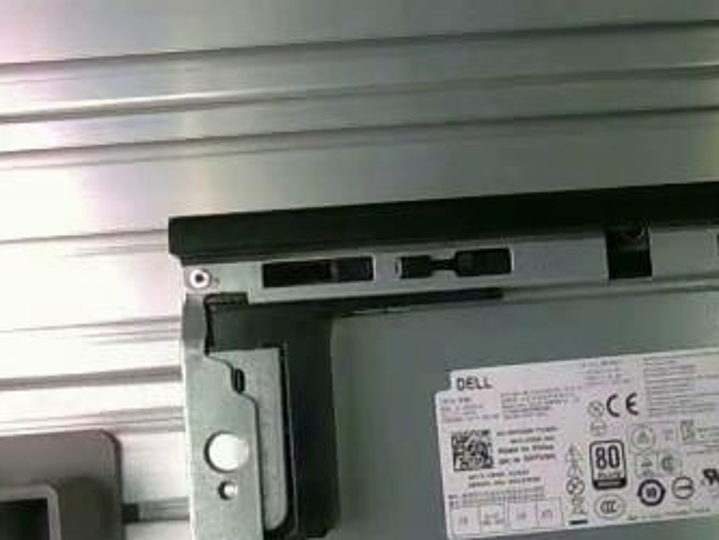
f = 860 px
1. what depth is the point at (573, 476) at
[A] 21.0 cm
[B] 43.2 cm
A
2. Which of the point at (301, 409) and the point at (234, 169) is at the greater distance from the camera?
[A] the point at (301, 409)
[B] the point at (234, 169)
B
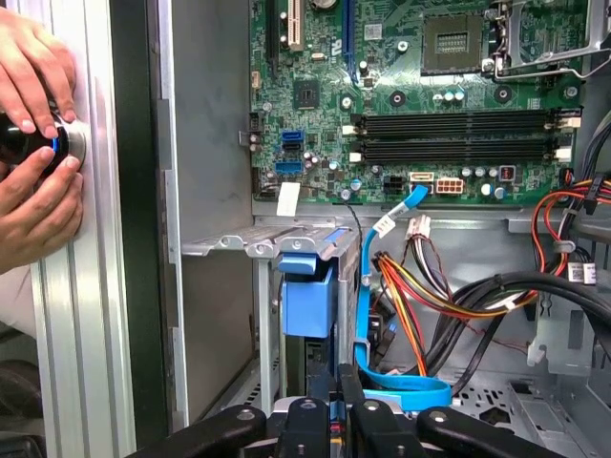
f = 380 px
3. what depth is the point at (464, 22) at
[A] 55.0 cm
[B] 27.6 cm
B
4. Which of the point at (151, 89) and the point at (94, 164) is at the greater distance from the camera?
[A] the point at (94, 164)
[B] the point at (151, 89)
A
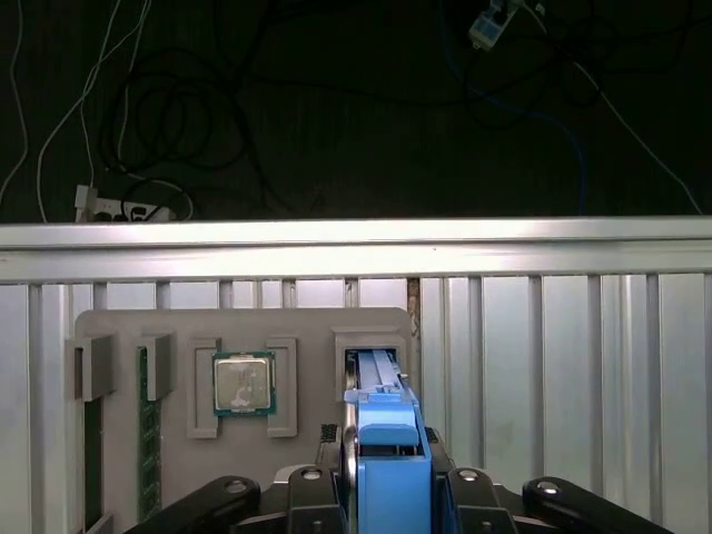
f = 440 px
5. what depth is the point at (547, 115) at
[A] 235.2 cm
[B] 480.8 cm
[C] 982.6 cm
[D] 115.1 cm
D
